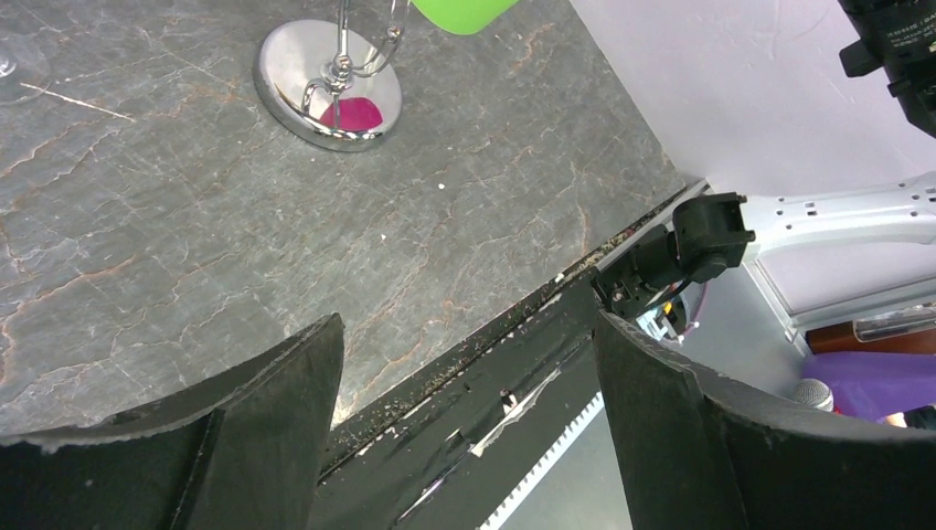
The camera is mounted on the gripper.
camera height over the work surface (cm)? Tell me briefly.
The camera is 39.1 cm above the work surface.
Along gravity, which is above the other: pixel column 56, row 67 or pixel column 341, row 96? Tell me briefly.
The one that's higher is pixel column 341, row 96.
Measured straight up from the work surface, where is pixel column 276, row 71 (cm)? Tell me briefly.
Relative to the work surface, the height of pixel column 276, row 71 is 1.9 cm.
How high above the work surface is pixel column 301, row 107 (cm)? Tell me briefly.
Measured up from the work surface, pixel column 301, row 107 is at 1.9 cm.
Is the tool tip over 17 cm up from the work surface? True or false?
True
